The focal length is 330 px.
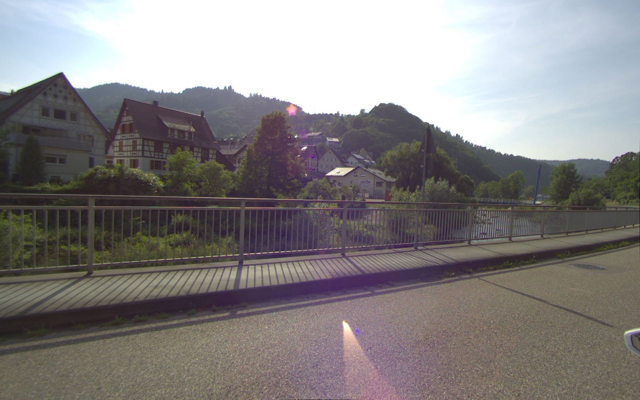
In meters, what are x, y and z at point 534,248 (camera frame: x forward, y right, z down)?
(9.48, 6.13, 1.28)

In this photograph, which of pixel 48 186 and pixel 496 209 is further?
pixel 48 186

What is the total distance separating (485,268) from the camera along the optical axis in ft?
24.9

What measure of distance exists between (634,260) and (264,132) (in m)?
36.0

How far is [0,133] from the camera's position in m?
35.5

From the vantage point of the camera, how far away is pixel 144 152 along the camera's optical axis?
48294 millimetres

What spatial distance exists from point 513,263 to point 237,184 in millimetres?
35801

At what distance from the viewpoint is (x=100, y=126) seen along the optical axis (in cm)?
4217

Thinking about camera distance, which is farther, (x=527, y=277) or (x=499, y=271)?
(x=499, y=271)

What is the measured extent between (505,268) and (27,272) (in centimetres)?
2624

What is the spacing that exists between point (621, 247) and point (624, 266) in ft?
15.1

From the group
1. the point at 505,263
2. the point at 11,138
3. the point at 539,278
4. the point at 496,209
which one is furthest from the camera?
the point at 11,138

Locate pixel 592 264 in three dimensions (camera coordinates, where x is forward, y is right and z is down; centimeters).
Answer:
(830, 684, 152)

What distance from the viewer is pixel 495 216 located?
1096cm

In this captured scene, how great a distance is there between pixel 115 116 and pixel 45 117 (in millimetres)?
13263

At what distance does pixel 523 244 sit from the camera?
10.2m

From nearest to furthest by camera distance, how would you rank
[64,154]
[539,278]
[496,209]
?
1. [539,278]
2. [496,209]
3. [64,154]

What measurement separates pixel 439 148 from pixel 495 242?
7115 cm

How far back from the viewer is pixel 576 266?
7.99 metres

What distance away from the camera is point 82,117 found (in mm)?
40786

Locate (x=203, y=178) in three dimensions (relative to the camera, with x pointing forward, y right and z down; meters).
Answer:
(37.43, -13.52, -2.62)

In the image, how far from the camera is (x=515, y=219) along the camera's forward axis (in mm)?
11743

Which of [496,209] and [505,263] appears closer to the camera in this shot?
[505,263]
